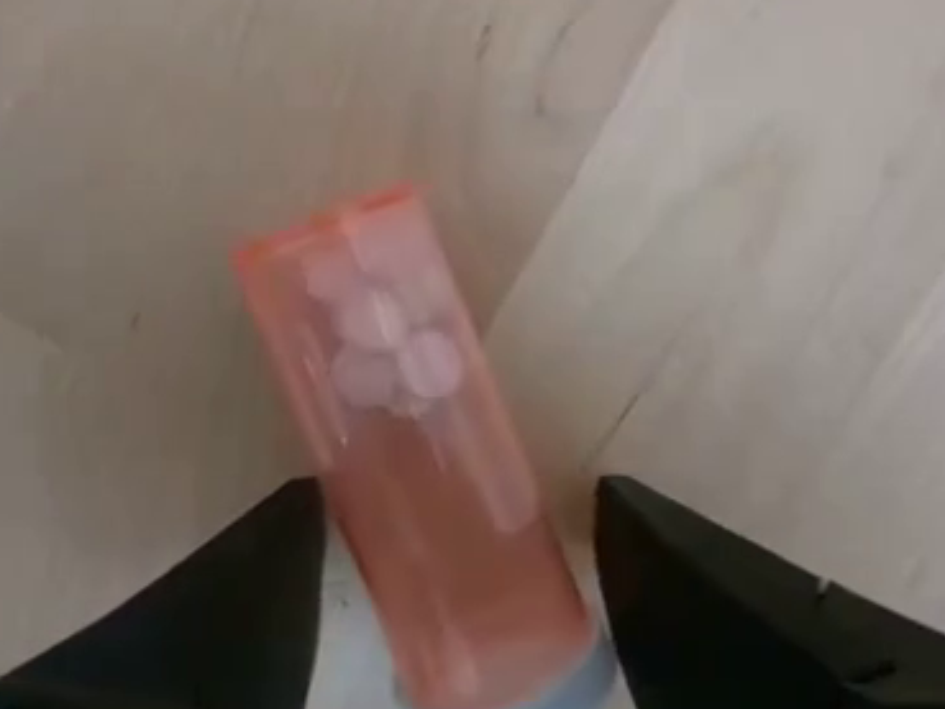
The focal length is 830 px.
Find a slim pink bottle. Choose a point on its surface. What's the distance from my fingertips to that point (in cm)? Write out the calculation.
Where the fingertips would meet: pixel (456, 509), depth ≈ 10.9 cm
Slim pink bottle: pixel (505, 669), depth ≈ 8.8 cm
Ahead = object depth − fingertip depth = 8.8 − 10.9 = -2.1 cm
Right of the fingertips ≈ 0.3 cm
Down from the fingertips ≈ 1.4 cm
Straight-line distance = √(ahead² + right² + down²) = √((-2.1)² + 0.3² + 1.4²) = 2.5 cm
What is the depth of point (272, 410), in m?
0.10
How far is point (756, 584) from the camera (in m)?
0.07
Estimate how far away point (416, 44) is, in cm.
9.4
